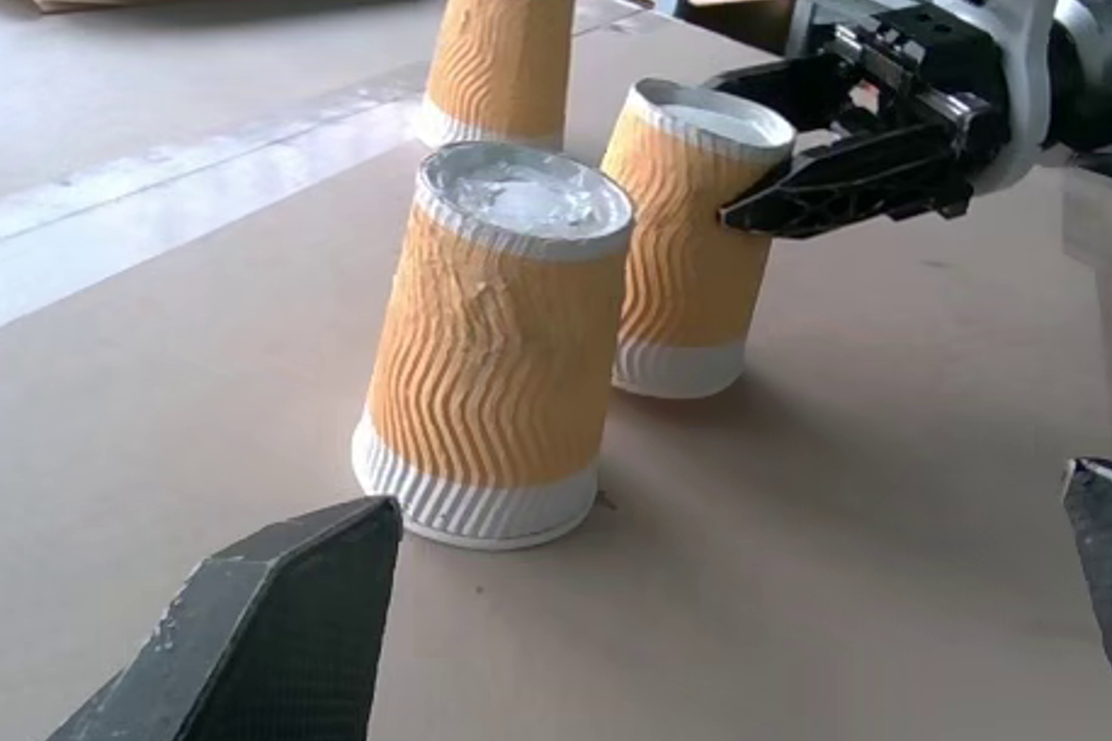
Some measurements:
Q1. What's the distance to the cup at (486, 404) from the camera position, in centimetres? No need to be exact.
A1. Looks like 23 cm.

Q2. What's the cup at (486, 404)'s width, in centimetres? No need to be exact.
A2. Probably around 5 cm.

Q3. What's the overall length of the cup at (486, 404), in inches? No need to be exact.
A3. I'd put the cup at (486, 404) at 4 in.

